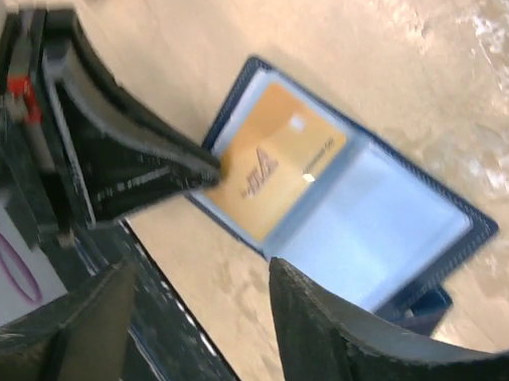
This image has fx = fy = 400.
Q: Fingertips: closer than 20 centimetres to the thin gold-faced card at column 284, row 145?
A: Yep.
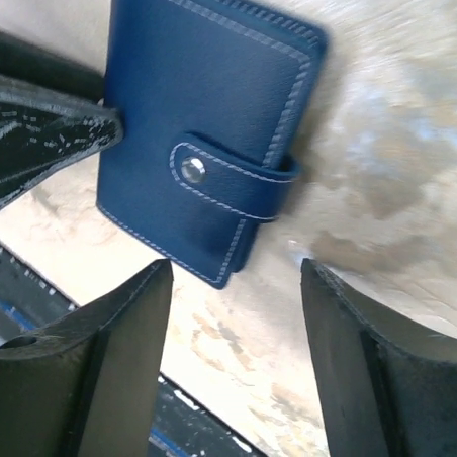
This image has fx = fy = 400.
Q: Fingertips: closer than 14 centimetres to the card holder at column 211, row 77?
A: Yep.
